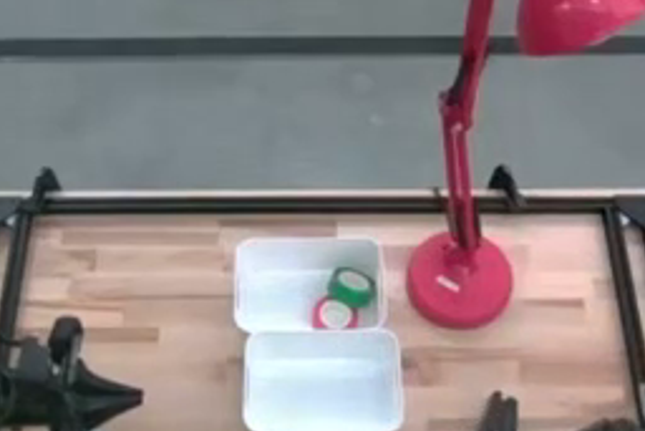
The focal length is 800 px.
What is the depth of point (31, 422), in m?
0.87
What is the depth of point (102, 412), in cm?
88.2
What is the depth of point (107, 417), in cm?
88.9
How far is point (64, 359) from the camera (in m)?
0.90
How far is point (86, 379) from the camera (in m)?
0.88
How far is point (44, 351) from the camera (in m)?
0.83
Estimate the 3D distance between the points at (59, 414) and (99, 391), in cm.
5.5
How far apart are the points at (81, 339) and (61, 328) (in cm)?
4.3
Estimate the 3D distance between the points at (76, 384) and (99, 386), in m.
0.03
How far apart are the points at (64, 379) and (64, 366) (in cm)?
1.5
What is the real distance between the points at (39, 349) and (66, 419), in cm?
8.1
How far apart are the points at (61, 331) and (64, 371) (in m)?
0.05
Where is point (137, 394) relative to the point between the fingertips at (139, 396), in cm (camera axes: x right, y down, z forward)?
-0.3, -0.3, -0.1
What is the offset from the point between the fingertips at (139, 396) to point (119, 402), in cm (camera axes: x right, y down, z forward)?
-1.9, 0.4, -1.4
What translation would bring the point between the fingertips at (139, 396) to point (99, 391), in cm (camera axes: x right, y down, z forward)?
-4.5, -0.6, 0.0
